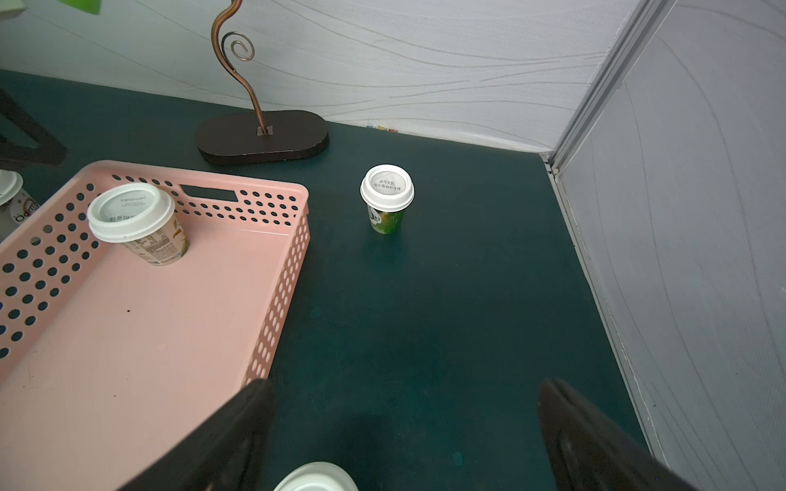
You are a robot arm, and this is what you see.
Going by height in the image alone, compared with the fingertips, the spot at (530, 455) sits lower.
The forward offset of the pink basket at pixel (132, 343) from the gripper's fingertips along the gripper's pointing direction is 15.2 centimetres.
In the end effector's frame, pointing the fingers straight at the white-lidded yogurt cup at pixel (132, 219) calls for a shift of 28.3 centimetres to the left and 2.2 centimetres down.
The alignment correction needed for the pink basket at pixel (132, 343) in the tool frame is 28.9 centimetres to the left and 13.6 centimetres down.
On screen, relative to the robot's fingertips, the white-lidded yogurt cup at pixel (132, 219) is higher.
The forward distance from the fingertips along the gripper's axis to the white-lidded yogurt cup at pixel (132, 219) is 20.0 centimetres.
